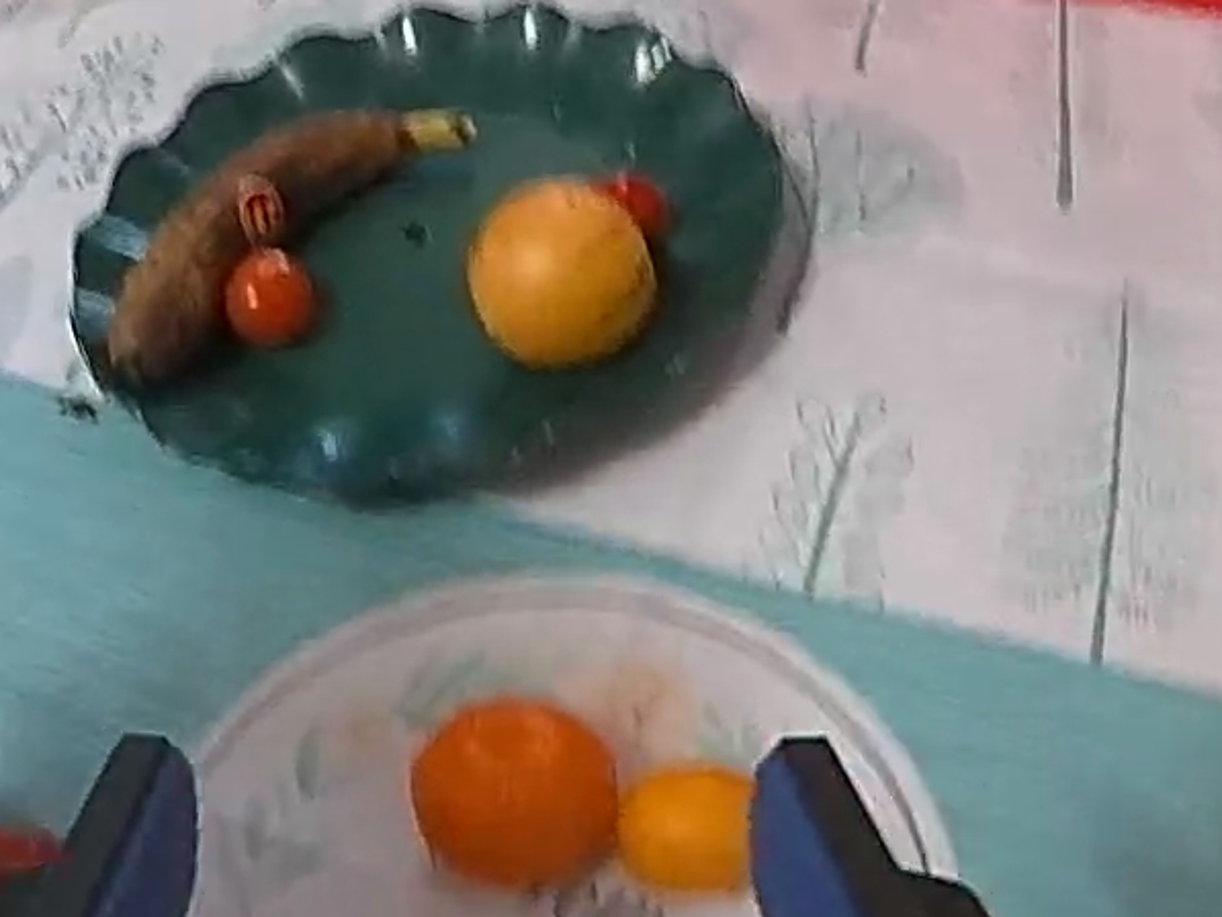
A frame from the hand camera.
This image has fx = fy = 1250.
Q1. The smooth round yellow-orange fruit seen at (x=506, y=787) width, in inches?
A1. ~1.8in

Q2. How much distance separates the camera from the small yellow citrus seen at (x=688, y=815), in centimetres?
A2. ~26.3cm

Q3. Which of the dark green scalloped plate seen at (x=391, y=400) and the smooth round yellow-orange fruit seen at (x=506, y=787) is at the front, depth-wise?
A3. the smooth round yellow-orange fruit

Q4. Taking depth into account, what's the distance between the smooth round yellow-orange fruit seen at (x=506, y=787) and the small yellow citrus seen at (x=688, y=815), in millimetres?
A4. ~41mm

